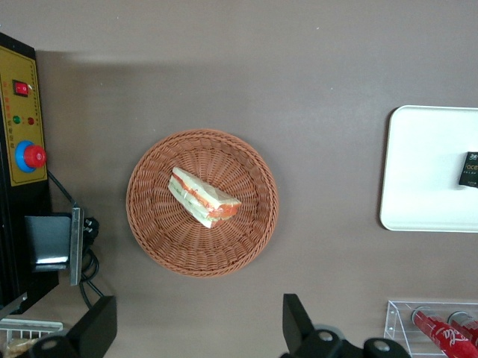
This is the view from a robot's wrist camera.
> how far is the sandwich from the camera along each axis (x right, y down, z forward)? give three numbers in meters.
(-0.067, 0.027, 0.506)
